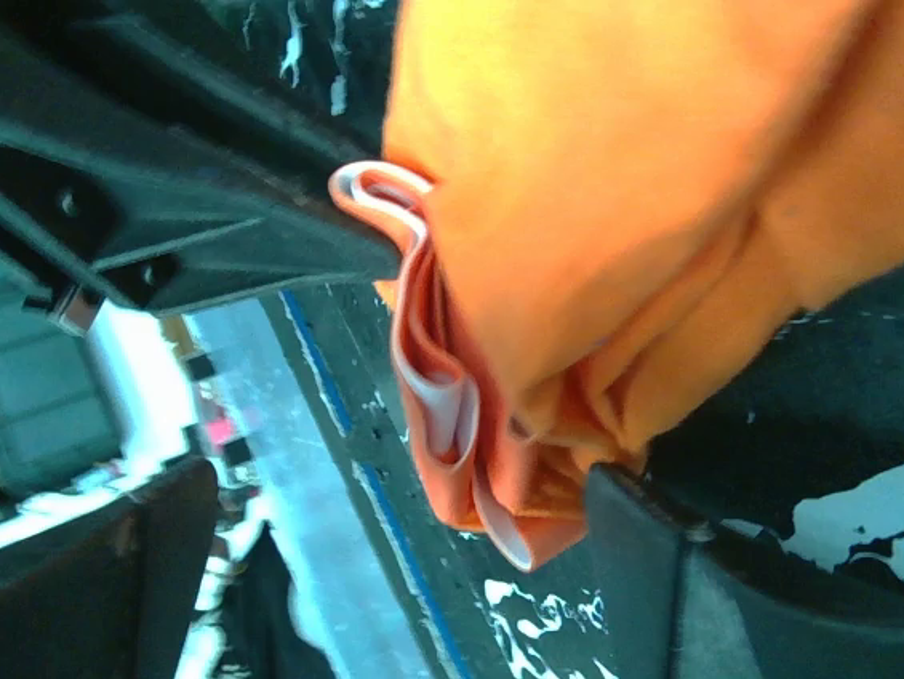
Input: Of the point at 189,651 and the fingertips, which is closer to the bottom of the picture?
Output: The point at 189,651 is closer to the bottom edge than the fingertips.
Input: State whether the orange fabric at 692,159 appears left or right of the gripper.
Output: For the orange fabric at 692,159, it's right.
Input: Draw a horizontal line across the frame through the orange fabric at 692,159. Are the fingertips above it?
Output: No.
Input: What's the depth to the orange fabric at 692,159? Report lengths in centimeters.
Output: Approximately 7.8 cm.
